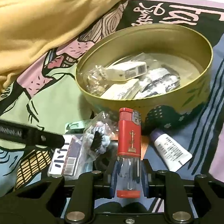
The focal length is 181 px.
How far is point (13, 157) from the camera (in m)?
0.32
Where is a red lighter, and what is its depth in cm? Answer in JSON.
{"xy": [129, 137], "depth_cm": 14.0}
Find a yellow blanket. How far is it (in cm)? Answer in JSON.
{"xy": [22, 28], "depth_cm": 45.0}
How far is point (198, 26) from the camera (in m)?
0.48
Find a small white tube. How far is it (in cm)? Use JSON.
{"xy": [170, 149], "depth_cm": 25.5}
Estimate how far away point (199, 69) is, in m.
0.37
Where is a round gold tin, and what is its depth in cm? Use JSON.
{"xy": [179, 96], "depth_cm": 24.9}
